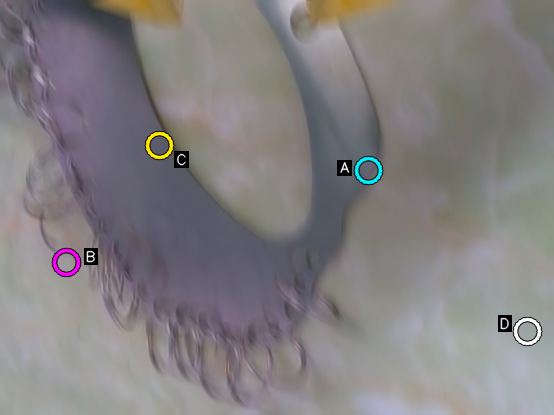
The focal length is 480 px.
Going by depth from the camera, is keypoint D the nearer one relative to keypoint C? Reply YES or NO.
YES.
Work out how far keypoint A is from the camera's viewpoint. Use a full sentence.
The depth of keypoint A is 14.8 centimetres.
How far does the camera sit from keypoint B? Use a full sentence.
In camera coordinates, keypoint B has a depth of 20.2 centimetres.
